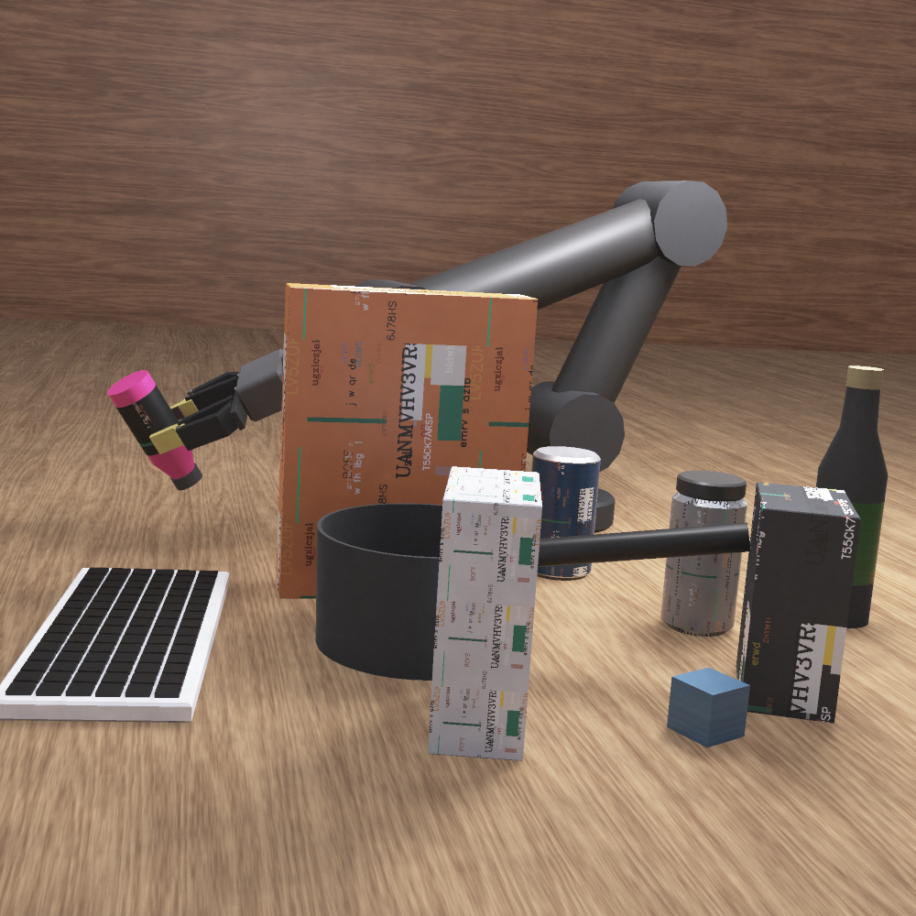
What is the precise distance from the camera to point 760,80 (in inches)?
145.90

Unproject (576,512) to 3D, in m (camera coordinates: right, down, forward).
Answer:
(0.114, 0.052, 1.142)

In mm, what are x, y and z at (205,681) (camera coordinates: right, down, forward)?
(-182, 161, 856)

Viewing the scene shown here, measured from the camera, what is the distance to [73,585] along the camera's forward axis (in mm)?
1006

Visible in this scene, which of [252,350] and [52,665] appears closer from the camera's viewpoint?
[52,665]

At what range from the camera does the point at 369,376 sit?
1026 millimetres

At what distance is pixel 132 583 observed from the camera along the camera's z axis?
101.1 cm

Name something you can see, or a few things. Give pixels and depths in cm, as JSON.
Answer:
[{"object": "box", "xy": [393, 402], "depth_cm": 103.5}]

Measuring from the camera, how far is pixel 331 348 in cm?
101.4

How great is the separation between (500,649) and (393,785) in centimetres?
10.5

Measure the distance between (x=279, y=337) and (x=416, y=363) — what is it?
231.1 cm

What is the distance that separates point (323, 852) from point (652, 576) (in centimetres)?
62.3

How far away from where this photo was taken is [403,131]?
11.469 ft

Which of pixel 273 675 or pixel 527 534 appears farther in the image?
pixel 273 675

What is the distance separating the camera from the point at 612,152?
364.7 cm

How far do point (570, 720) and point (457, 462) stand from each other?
0.994 ft

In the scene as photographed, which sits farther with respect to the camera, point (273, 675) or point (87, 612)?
point (87, 612)

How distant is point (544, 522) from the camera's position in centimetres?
114.8
